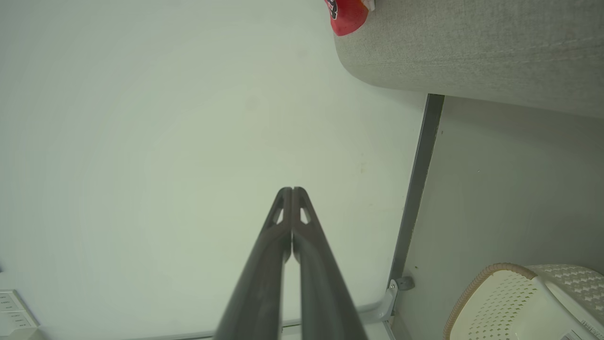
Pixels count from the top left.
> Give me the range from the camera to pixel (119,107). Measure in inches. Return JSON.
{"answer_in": 19.4}
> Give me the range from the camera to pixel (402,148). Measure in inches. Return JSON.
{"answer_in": 25.2}
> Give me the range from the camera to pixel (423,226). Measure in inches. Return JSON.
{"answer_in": 28.6}
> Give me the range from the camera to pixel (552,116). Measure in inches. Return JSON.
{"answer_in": 14.2}
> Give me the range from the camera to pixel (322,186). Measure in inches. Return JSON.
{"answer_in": 26.0}
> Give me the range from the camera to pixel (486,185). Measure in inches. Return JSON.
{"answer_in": 19.7}
